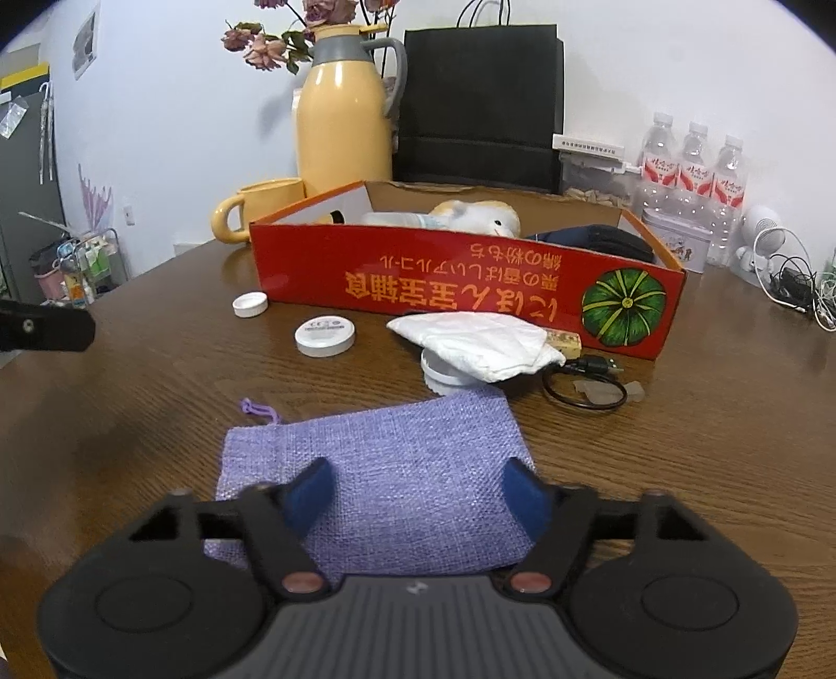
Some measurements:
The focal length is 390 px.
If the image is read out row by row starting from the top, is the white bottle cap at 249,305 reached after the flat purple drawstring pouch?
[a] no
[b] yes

a

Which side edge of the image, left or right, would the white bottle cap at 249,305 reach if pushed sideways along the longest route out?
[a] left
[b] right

b

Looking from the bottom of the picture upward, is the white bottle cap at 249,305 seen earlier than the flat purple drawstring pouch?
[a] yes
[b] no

b

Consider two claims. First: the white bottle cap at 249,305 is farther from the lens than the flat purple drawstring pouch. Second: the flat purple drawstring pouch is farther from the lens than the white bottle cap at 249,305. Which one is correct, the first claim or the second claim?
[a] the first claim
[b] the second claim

a

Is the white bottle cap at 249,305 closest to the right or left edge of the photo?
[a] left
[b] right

a

